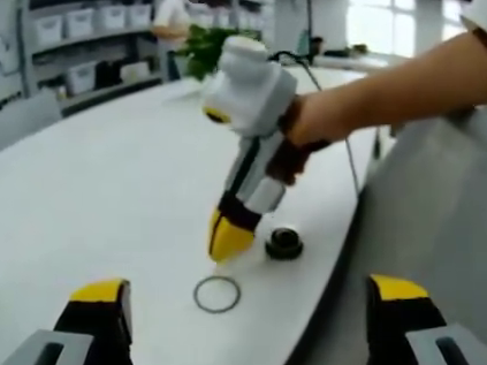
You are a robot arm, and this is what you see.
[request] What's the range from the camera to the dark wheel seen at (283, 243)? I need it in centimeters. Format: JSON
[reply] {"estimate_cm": 25.0}
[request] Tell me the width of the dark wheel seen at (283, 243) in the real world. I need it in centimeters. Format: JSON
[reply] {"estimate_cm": 3.8}
